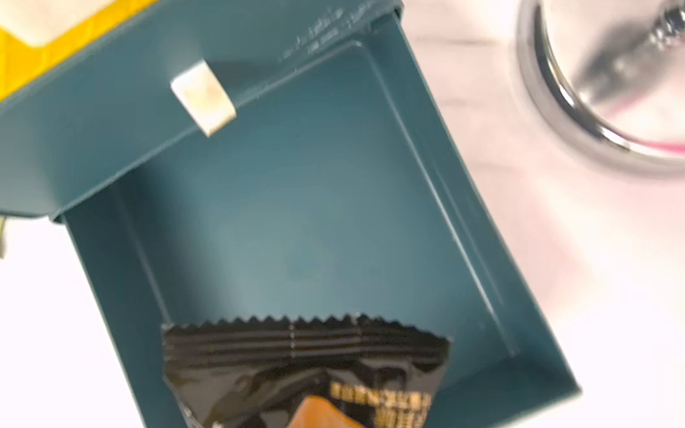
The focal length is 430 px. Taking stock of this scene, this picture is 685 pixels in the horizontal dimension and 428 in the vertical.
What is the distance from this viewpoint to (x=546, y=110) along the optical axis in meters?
0.256

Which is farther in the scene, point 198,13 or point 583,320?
point 583,320

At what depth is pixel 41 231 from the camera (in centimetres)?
26.7

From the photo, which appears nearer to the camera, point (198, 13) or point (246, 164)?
point (198, 13)

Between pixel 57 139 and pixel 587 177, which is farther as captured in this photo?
pixel 587 177

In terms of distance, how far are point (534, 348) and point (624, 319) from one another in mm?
63

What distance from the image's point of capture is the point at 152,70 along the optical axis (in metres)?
0.132

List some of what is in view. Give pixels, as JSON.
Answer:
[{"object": "black packet", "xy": [306, 417]}]

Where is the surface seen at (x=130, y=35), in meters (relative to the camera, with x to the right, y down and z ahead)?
(-0.057, -0.045, 0.113)

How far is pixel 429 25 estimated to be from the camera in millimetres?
272

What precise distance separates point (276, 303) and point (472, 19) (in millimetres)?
200

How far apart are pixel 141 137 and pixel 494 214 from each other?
0.192 metres

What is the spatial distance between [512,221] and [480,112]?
0.063 metres

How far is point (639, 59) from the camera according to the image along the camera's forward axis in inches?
9.80

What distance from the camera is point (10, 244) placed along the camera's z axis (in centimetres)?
26.6

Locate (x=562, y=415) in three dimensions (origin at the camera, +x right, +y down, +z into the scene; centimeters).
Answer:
(11.9, 10.2, 24.6)

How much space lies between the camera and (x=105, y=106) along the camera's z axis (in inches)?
5.29

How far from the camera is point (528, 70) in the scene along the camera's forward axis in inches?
10.22
